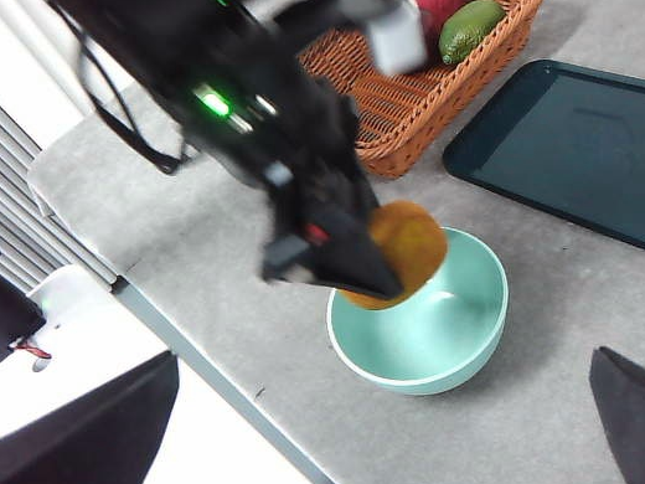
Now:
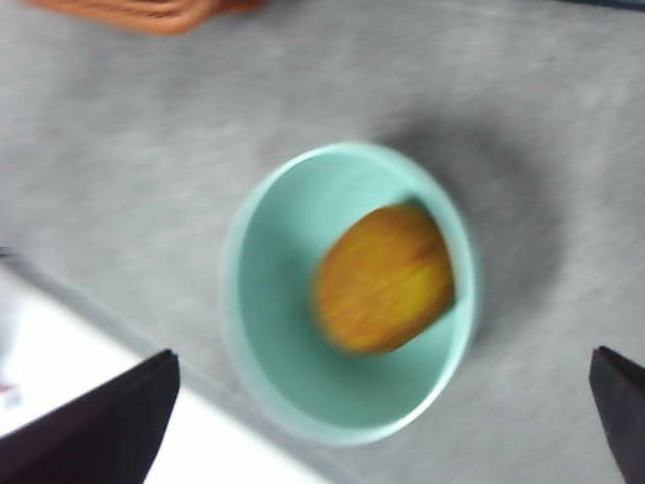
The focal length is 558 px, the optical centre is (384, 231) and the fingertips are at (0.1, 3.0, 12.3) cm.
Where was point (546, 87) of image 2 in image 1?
[559, 261]
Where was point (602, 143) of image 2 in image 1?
[586, 296]
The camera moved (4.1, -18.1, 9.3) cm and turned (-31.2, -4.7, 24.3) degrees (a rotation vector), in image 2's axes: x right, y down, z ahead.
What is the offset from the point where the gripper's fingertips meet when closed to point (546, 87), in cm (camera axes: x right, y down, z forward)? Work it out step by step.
Same point in image 1: (559, 261)
Lens distortion: small
Corrected for the turn = (559, 261) rotated by (31.2, 4.7, -24.3) degrees = (569, -171)
Shift in y = -171 - 87 = -258 px
Pixels from centre = -171 - 231 = -402 px
Depth = (focal length * move down - pixels from centre * move ahead) / shift = (558 * (-18.1) - (-402) * 9.3) / (-258) = (-10099.8 - (-3738.6)) / (-258) = -6361.2 / (-258) = 24.7 cm
Right of the camera = (x - centre x) * depth / focal length = (546 - 384) * 24.7 / 558 = 7.2 cm
Down from the camera = (y - centre y) * depth / focal length = (87 - 231) * 24.7 / 558 = -6.4 cm
Offset = (right, down, depth) - fingertips = (7.2, -6.4, 24.7) - (0.1, 3.0, 12.3) = (7.1, -9.4, 12.4) cm
Between the fingers? no
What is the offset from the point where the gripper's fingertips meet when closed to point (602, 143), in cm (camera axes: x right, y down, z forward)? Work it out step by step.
Same point in image 1: (586, 296)
Lens distortion: small
Corrected for the turn = (586, 296) rotated by (31.2, 4.7, -24.3) degrees = (610, -141)
Shift in y = -141 - 143 = -284 px
Pixels from centre = -141 - 231 = -372 px
Depth = (focal length * move down - pixels from centre * move ahead) / shift = (558 * (-18.1) - (-372) * 9.3) / (-284) = (-10099.8 - (-3459.6)) / (-284) = -6640.2 / (-284) = 23.4 cm
Right of the camera = (x - centre x) * depth / focal length = (602 - 384) * 23.4 / 558 = 9.1 cm
Down from the camera = (y - centre y) * depth / focal length = (143 - 231) * 23.4 / 558 = -3.7 cm
Offset = (right, down, depth) - fingertips = (9.1, -3.7, 23.4) - (0.1, 3.0, 12.3) = (9.0, -6.7, 11.1) cm
Between the fingers? no
